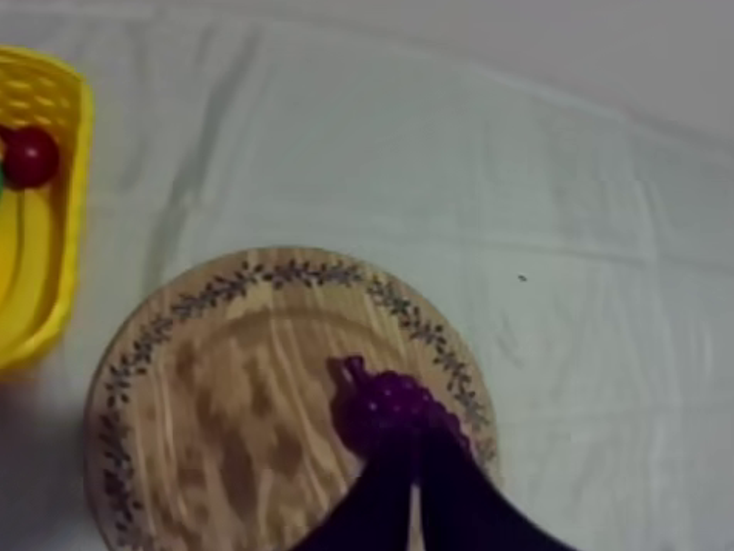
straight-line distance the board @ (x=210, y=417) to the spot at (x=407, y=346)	0.183 meters
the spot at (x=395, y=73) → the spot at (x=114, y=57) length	0.303 meters
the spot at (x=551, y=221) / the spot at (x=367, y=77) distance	0.254 meters
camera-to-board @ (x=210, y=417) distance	0.448 meters
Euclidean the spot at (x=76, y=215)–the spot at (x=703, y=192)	0.776 meters
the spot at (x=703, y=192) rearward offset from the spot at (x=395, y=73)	0.107 meters
